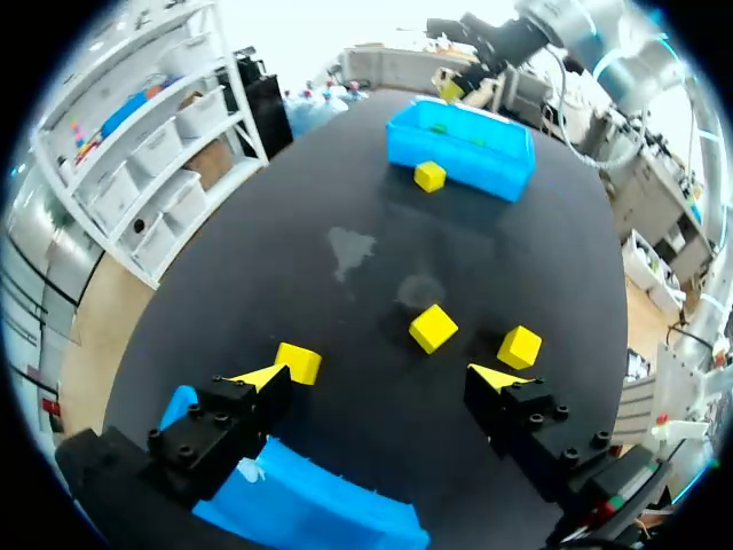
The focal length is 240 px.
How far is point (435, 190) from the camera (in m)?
0.331
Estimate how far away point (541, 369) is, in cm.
20.4
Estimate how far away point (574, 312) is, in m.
0.231
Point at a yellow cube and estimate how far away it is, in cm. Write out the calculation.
Location: (433, 327)
Endpoints: (420, 314), (444, 342)
Size in pixels = √((444 − 420)² + (342 − 314)²) = 37 px
Actual size ≈ 3.3 cm
Distance = focal length × actual size ÷ size in pixels = 240 × 3.3 ÷ 37 = 21.4 cm
